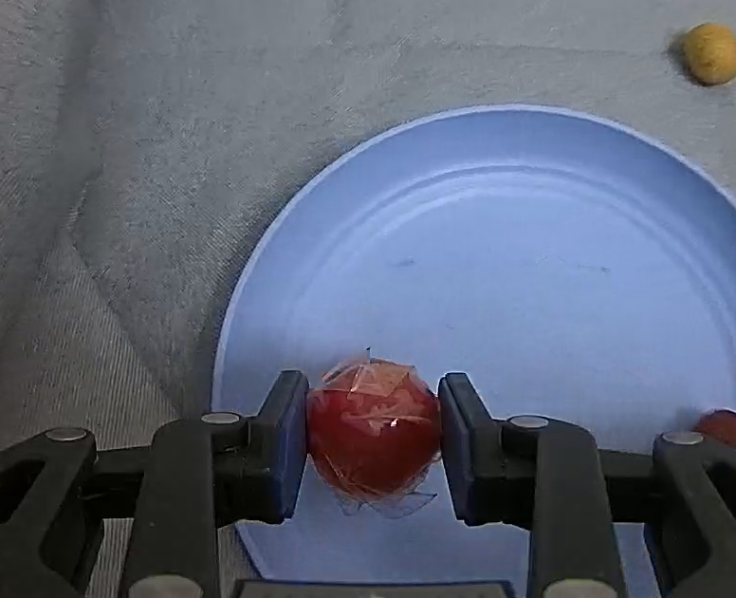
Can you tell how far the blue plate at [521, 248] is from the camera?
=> 9.3 inches
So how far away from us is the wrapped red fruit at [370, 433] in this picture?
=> 5.2 inches
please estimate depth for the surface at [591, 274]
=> 9.3 inches
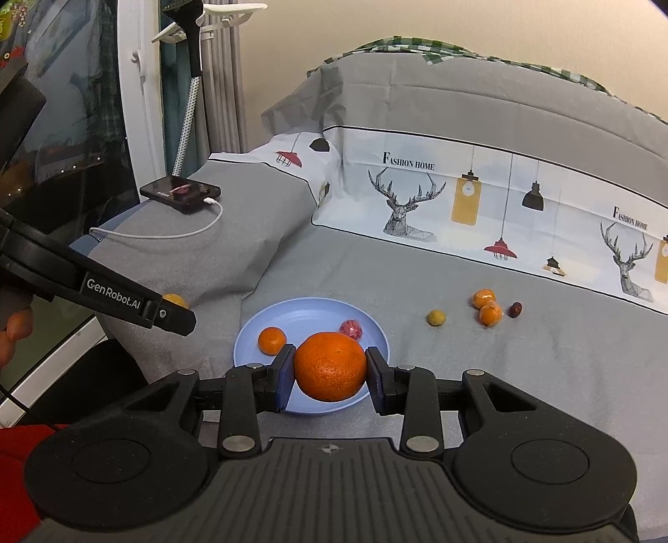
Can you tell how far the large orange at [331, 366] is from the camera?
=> 4.8 inches
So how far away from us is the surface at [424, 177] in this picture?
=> 27.7 inches
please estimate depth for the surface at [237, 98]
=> 39.1 inches
